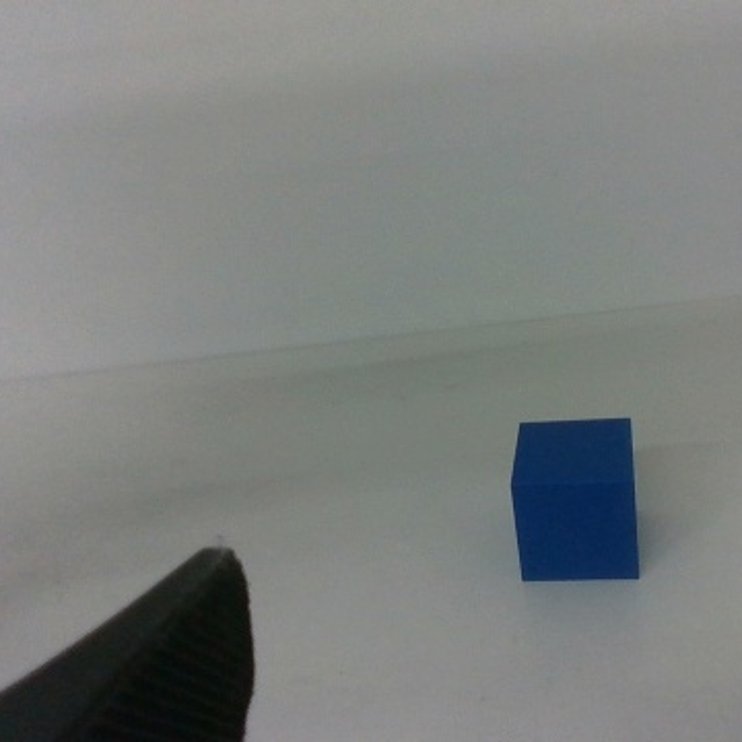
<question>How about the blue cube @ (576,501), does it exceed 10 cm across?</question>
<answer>no</answer>
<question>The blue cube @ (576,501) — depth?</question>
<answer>It's 0.370 m away.</answer>
